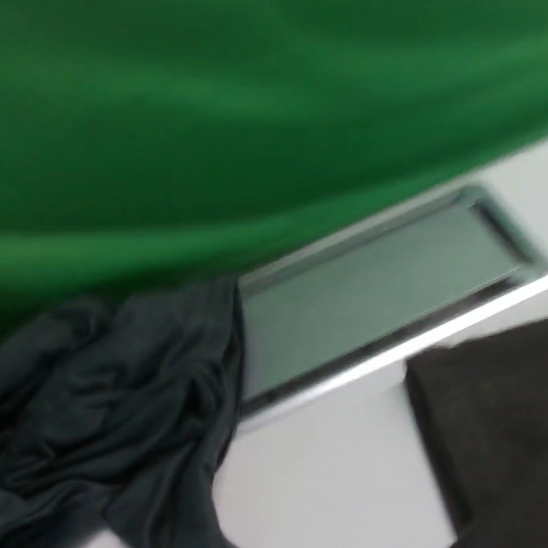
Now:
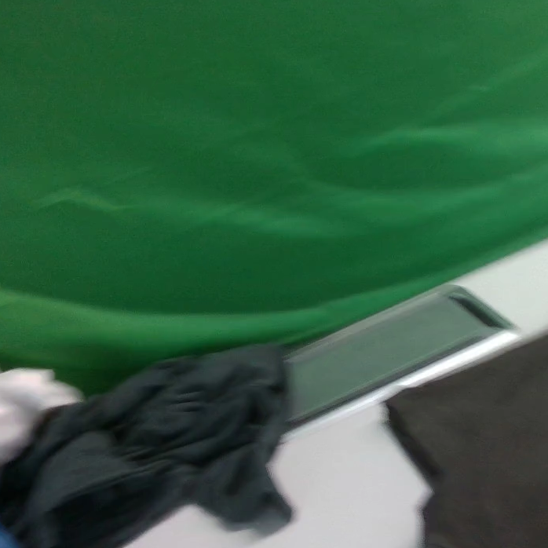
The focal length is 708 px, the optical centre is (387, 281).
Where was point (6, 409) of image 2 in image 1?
out of view
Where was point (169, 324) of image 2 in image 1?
[70, 249]
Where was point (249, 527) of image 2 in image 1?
out of view
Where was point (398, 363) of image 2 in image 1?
[399, 314]
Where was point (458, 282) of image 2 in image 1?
[481, 175]
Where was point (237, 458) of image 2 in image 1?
[171, 472]
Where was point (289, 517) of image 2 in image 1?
out of view
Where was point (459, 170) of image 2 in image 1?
[503, 16]
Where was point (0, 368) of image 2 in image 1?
out of view
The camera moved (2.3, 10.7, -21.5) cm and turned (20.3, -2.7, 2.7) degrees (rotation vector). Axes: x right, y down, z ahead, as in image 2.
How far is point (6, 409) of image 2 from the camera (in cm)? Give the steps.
In image 1: out of view, so can't triangulate
Estimated depth ≈ 53.8 cm
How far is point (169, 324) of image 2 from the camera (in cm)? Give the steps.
In image 1: (70, 249)
Lens distortion: small
Corrected for the turn = (70, 249) rotated by (-20.3, 2.7, -2.7) degrees = (99, 520)
Parallax in y = 520 - 324 = 196 px
Pixels from centre = 520 - 281 = 239 px
Depth = (focal length * move down - pixels from centre * move ahead) / parallax = (708 * 10.7 - 239 * (-21.5)) / 196 = (7575.6 - (-5138.5)) / 196 = 12714.1 / 196 = 64.9 cm
